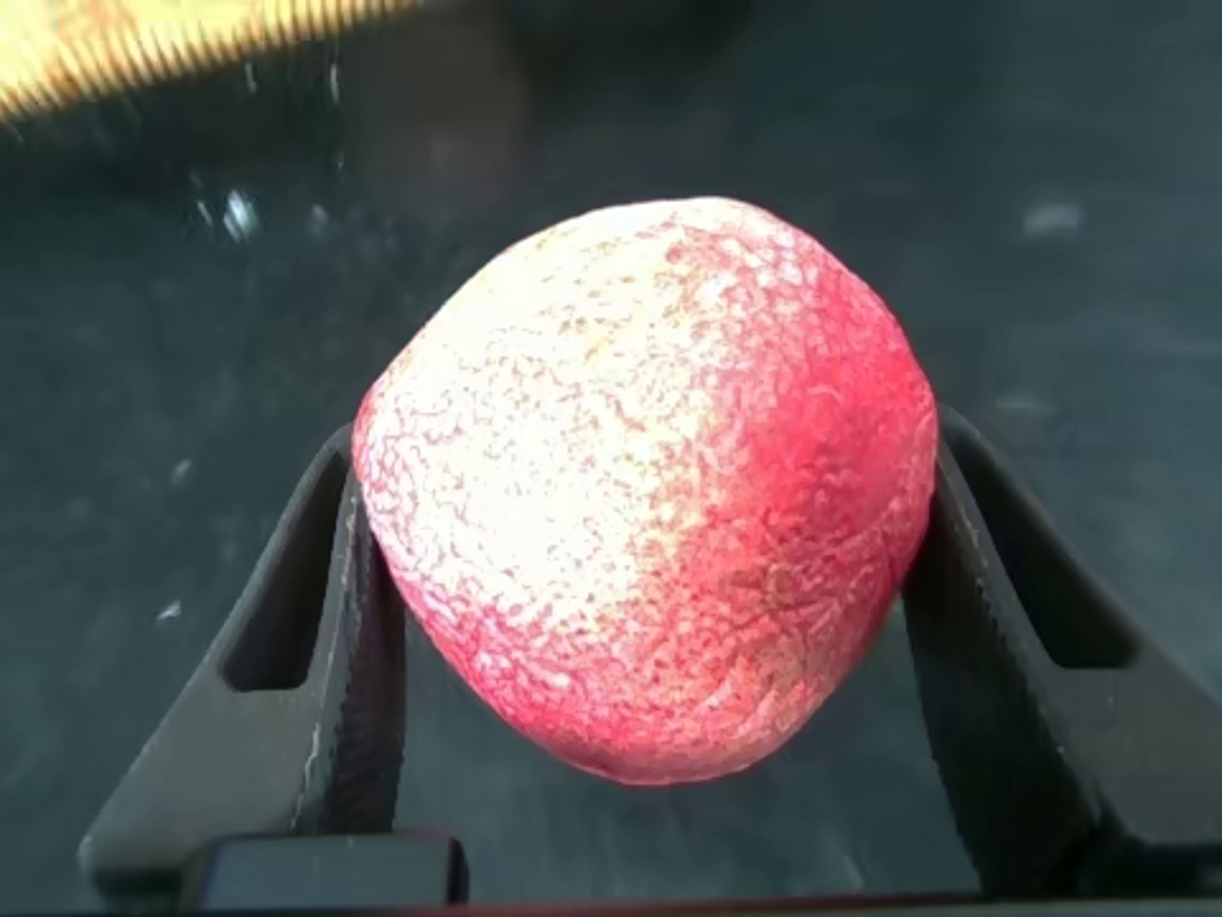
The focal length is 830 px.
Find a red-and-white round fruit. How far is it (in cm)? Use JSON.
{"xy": [647, 441], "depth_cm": 8.3}
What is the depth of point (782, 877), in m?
0.182
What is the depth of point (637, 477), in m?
0.082
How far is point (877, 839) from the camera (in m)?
0.183
